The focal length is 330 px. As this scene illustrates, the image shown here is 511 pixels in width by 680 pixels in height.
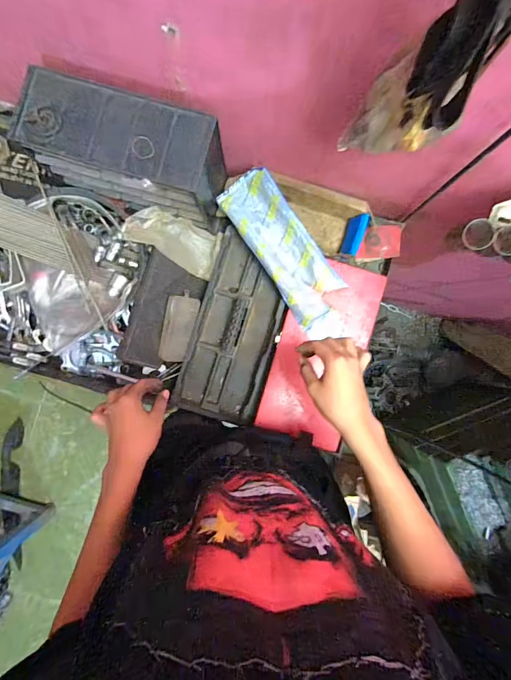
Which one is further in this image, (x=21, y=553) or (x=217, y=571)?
(x=21, y=553)

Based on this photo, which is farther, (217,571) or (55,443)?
(55,443)

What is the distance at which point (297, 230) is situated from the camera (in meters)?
0.624

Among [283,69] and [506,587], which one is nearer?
[283,69]

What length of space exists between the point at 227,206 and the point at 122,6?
293mm

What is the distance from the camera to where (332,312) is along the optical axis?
2.197 ft

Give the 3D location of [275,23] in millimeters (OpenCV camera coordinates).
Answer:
(23, -357, 372)

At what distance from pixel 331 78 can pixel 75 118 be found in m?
0.375

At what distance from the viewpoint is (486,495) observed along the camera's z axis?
872mm

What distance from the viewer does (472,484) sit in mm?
882

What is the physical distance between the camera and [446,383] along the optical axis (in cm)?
128.2

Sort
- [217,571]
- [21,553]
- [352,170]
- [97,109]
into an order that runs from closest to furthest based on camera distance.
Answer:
[217,571], [97,109], [352,170], [21,553]

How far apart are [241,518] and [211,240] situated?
1.765ft

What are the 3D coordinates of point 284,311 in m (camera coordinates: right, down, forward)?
(0.059, -0.058, 0.669)

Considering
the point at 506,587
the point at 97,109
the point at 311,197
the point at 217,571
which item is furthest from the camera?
the point at 506,587

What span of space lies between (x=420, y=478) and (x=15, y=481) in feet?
5.281

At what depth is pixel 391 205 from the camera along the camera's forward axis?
63.4cm

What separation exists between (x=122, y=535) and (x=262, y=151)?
647 millimetres

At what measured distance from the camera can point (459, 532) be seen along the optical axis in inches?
37.13

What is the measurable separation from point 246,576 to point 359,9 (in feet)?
1.744

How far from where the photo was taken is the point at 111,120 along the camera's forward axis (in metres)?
0.497

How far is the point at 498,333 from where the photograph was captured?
3.969ft

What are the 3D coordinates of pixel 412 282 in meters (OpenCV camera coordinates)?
(0.653, -0.239, 1.375)
